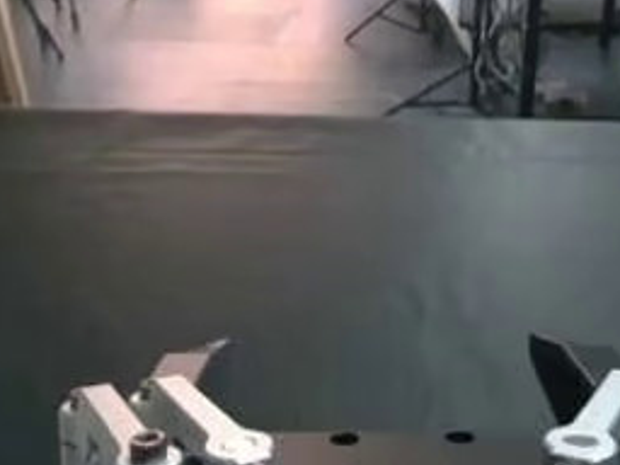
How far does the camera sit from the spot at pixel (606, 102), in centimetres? It's roughly 268.6 cm from the lens.
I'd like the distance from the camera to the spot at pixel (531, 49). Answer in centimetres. It's roughly 215.9 cm from the lens.
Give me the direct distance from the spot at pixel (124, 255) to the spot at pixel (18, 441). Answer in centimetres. Just about 14.1 cm.
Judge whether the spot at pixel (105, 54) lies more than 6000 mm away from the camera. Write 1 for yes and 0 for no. 0
